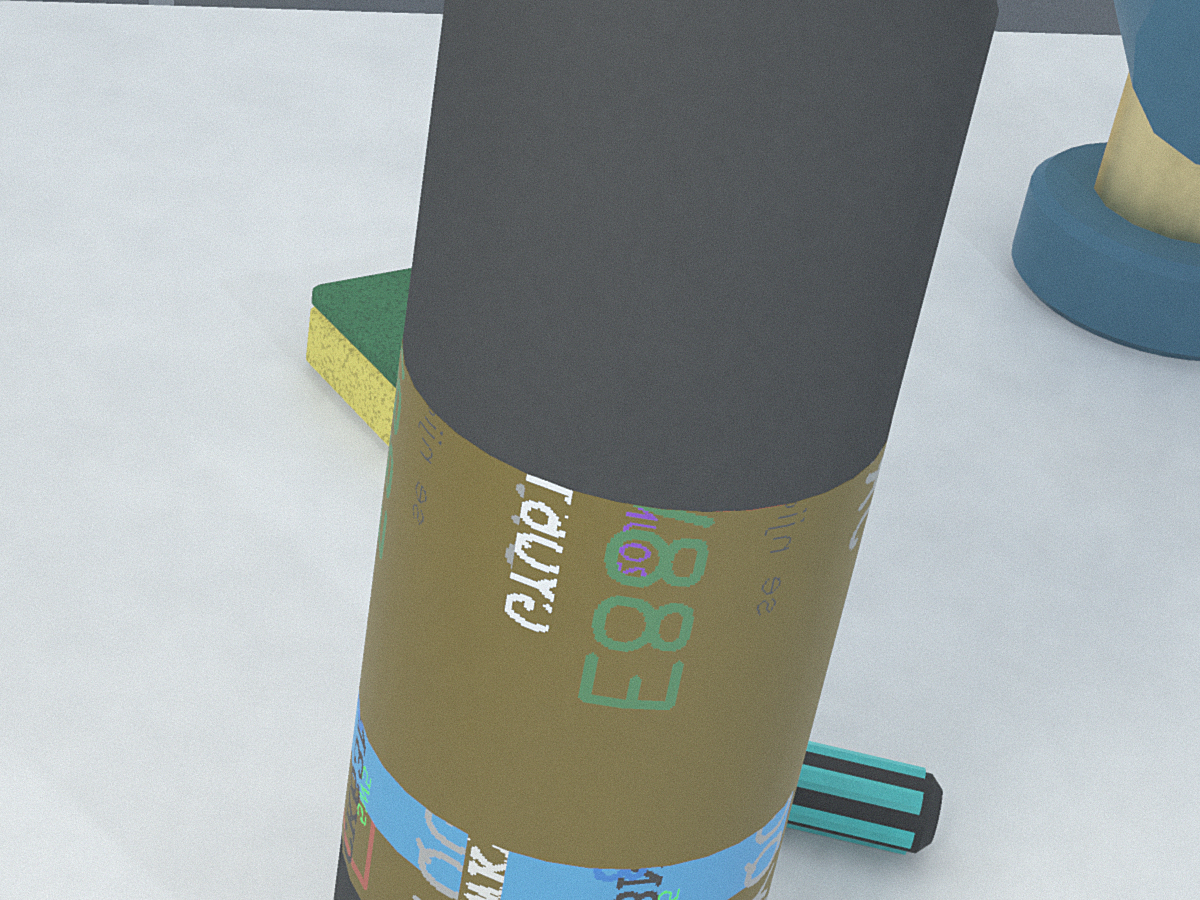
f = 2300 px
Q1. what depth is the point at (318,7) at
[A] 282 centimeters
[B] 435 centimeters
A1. A

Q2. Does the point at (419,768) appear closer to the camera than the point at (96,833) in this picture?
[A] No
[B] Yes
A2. B

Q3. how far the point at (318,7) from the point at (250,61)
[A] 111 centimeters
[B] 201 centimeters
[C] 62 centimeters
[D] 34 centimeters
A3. B

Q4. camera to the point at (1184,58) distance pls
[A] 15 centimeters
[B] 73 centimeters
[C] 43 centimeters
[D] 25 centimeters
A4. B

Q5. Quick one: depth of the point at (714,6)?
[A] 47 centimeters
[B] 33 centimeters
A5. B

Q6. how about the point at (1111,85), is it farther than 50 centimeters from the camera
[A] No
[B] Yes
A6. B

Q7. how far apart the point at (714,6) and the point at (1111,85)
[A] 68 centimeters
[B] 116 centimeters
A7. A

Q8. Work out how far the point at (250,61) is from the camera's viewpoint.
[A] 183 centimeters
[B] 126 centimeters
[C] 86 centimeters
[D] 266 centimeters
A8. C

